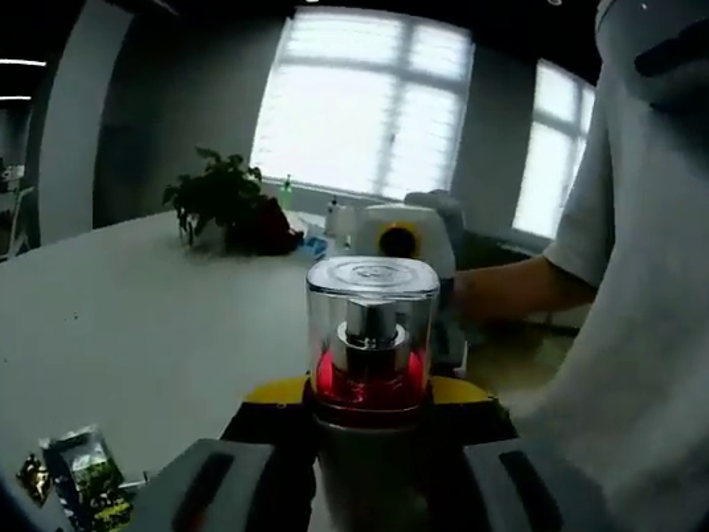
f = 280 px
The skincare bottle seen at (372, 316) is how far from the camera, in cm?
7.8 cm.
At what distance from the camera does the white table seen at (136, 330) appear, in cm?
42.1 cm.
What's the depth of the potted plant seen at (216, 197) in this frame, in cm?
83.5 cm.
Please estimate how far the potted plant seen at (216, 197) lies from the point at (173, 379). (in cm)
65.2 cm.
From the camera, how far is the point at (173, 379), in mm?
353 mm.
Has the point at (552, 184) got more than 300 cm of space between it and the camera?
No.
